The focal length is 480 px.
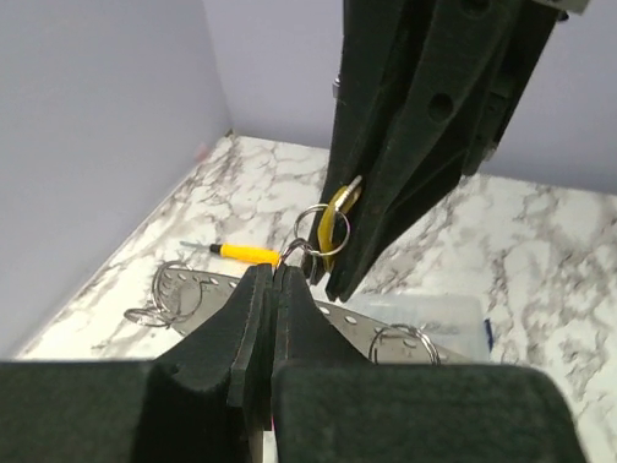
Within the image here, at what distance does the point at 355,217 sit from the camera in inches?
6.92

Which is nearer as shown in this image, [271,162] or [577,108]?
[577,108]

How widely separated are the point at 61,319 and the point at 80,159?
0.672ft

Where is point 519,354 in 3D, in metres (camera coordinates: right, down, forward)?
(0.221, 0.129, 0.509)

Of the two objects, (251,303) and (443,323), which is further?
(443,323)

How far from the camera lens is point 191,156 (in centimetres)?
81.6

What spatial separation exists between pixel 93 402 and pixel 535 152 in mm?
770

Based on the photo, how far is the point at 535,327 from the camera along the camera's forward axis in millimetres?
530

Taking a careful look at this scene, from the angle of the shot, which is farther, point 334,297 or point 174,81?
point 174,81

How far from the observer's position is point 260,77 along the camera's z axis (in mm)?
815

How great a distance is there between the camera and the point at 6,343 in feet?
1.847

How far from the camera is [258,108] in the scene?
0.862 m

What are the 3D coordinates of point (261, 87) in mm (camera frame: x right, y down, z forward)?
(-82, -251, 828)

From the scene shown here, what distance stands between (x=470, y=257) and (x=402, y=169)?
0.483 m

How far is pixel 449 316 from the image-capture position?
55.0cm

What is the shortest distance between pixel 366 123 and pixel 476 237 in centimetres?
51.4

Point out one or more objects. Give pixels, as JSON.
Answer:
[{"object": "small wire ring", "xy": [298, 244]}]

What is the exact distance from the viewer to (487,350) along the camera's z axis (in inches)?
18.77
